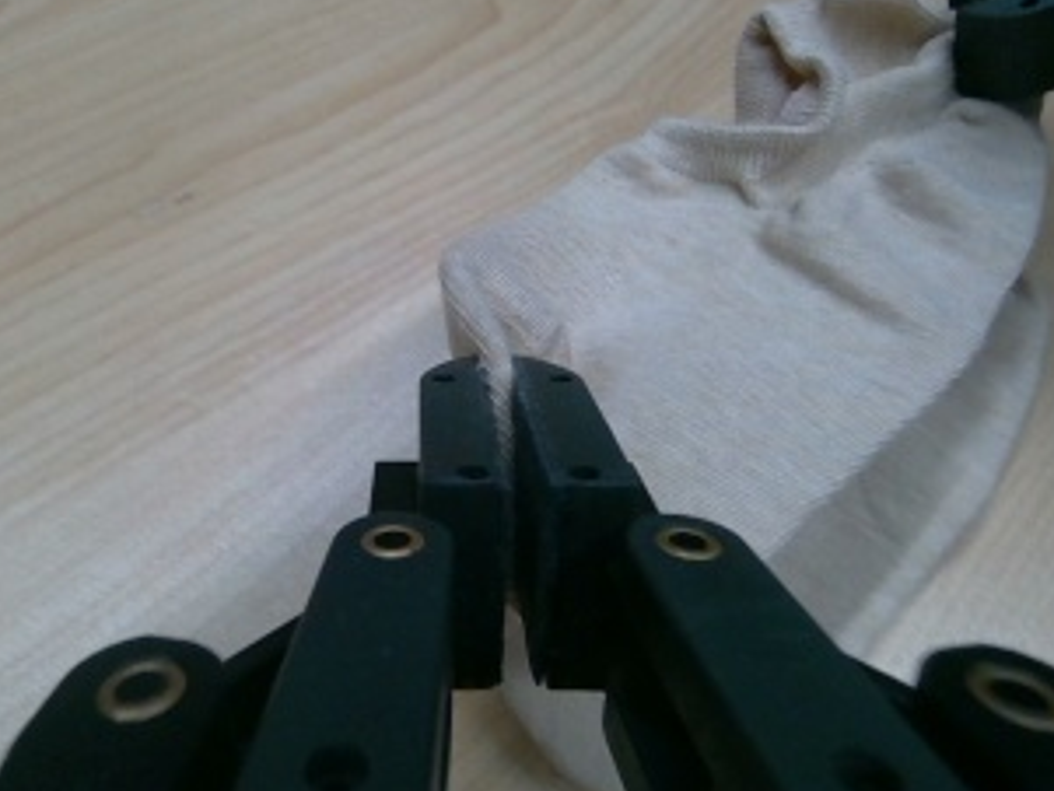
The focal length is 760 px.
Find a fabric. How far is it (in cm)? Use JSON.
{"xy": [761, 274], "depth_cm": 14.3}
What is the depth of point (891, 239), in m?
0.142
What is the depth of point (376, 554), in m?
0.071
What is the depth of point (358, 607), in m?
0.064
